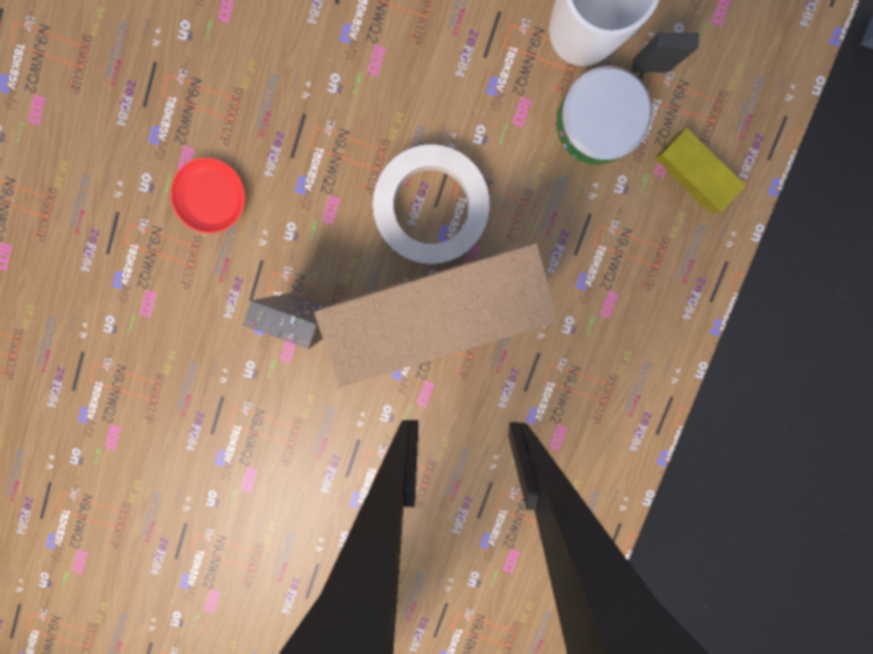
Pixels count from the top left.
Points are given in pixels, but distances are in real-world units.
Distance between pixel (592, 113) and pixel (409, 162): 7.0 inches
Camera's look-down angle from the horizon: 83°
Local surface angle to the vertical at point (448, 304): 90°
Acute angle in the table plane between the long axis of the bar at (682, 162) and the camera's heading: 46°
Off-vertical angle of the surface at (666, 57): 0°
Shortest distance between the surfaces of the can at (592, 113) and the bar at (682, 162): 1.1 inches
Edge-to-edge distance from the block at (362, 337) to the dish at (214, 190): 5.2 inches
